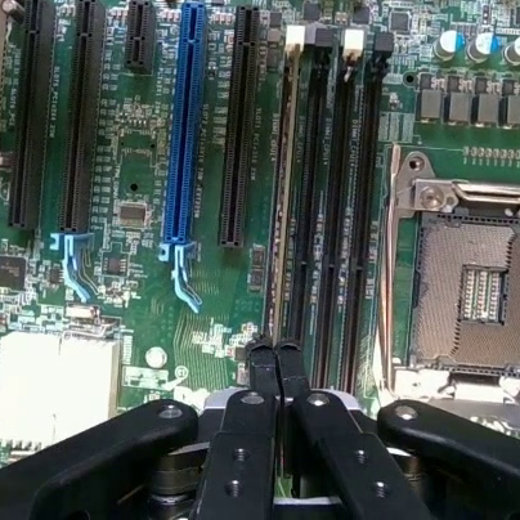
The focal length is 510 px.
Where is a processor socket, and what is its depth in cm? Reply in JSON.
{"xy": [479, 277], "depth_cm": 18.8}
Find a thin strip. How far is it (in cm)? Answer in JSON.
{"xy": [283, 184], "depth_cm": 19.2}
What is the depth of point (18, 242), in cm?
20.1
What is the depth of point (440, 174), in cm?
19.0
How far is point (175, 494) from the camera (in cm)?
9.7
